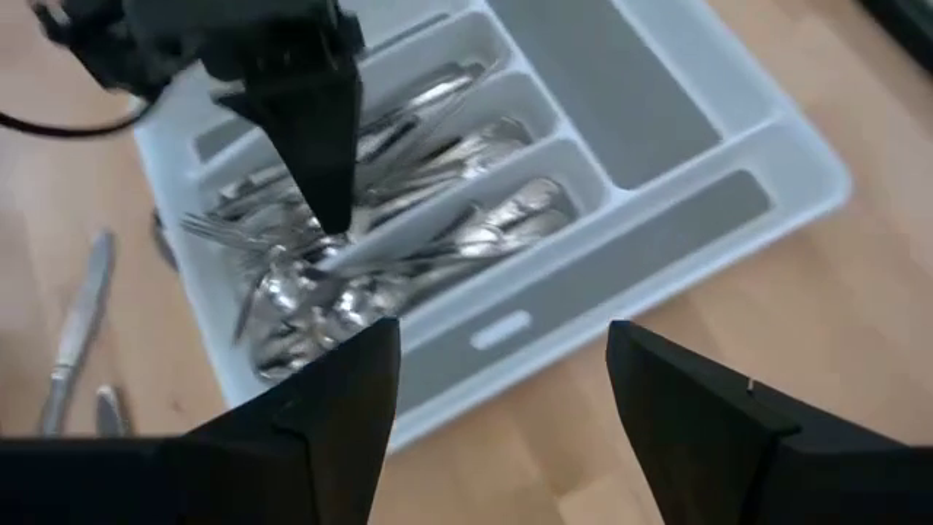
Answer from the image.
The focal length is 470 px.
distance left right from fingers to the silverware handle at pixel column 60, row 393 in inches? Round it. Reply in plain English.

Laterally, the silverware handle at pixel column 60, row 393 lies away from the gripper tips by 12 inches to the left.

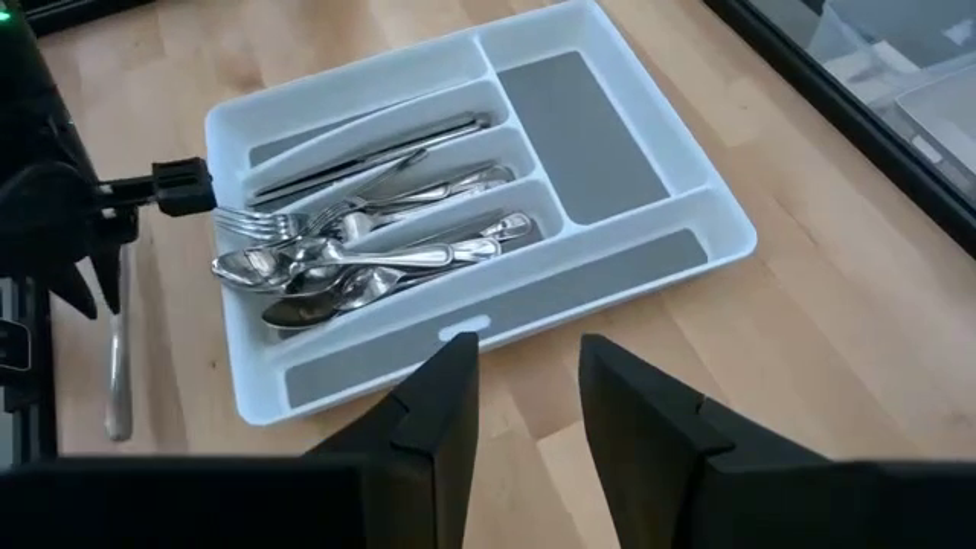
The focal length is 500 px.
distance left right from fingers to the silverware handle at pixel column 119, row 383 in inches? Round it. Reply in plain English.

Laterally, the silverware handle at pixel column 119, row 383 lies away from the gripper tips by 12 inches to the left.

